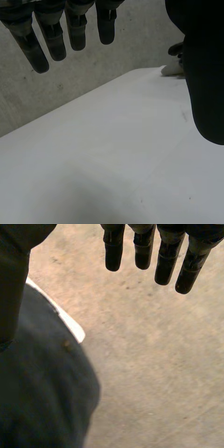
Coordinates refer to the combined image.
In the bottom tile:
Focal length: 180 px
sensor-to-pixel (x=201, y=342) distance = 63.5 cm.
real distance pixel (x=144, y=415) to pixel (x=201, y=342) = 35.9 cm.
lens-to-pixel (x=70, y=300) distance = 62.6 cm.
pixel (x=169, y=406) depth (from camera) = 72.0 cm.
